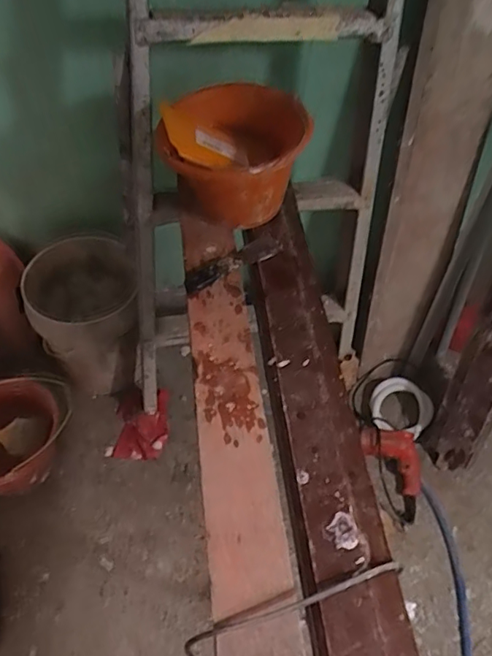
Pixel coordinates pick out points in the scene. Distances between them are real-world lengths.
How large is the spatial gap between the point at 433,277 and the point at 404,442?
446mm

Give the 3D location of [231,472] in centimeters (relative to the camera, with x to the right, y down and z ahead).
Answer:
(-1.9, 18.9, 68.6)

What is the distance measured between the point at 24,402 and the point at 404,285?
103.7cm

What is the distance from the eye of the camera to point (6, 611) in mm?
1183

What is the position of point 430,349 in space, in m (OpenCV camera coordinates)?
(0.546, 0.064, 1.554)

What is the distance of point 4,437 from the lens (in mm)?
1319

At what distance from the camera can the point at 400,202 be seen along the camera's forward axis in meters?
1.249

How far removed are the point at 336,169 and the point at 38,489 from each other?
1.137 metres

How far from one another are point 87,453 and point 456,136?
120.4 centimetres

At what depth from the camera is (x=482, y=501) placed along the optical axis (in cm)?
139.9

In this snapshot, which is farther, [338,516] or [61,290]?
[61,290]

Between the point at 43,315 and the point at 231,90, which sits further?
the point at 43,315

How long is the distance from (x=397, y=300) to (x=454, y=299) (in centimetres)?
19.8

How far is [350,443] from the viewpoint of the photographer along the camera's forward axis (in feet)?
2.334

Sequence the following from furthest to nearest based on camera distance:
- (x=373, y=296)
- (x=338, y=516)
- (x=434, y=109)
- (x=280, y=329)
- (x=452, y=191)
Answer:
(x=373, y=296)
(x=452, y=191)
(x=434, y=109)
(x=280, y=329)
(x=338, y=516)

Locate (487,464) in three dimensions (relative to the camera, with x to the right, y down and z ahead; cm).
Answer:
(67.2, 37.8, 145.7)

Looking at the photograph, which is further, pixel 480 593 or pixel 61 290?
pixel 61 290

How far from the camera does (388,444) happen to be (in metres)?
1.421

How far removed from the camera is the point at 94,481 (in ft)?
4.489

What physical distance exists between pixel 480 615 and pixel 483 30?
1.274 m

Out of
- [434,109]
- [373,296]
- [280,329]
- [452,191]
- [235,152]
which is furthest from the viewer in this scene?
[373,296]

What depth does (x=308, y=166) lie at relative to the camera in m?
1.441

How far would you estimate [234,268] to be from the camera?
88.4 cm
